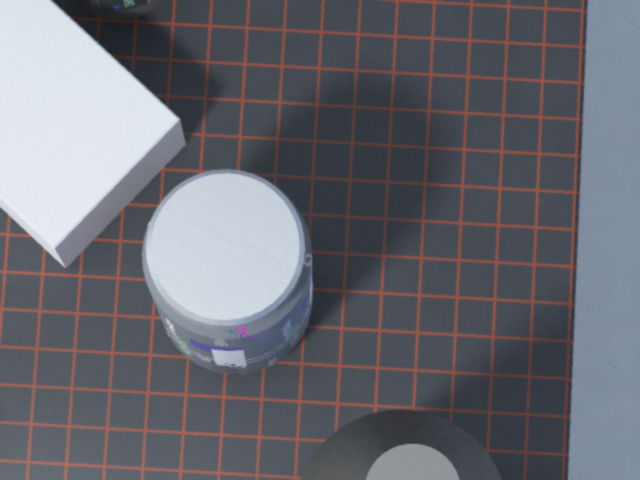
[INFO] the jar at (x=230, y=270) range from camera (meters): 1.005
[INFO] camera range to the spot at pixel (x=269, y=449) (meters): 1.133
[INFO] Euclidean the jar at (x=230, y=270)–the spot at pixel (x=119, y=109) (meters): 0.128
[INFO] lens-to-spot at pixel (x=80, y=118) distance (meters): 1.103
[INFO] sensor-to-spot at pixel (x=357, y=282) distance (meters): 1.145
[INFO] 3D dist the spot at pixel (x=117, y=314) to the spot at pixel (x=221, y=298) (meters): 0.148
